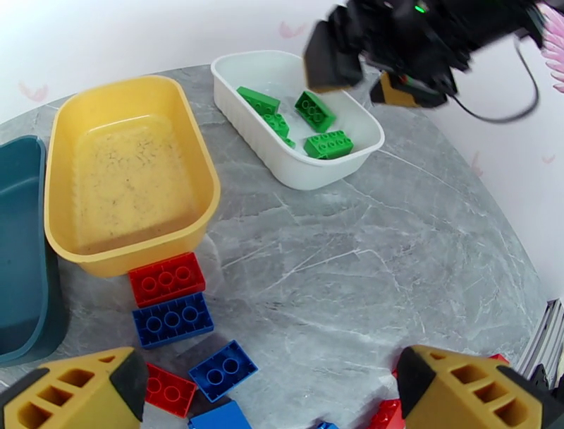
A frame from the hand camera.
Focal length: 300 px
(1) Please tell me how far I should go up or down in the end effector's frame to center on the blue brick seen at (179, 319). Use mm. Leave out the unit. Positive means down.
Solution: 89
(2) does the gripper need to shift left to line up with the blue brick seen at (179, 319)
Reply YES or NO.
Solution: YES
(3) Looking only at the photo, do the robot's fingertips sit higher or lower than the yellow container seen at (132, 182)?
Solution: lower
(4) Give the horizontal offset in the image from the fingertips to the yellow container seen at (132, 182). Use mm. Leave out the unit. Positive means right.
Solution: -160
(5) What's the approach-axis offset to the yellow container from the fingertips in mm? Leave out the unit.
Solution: 232
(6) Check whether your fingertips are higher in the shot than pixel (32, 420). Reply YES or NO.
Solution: YES
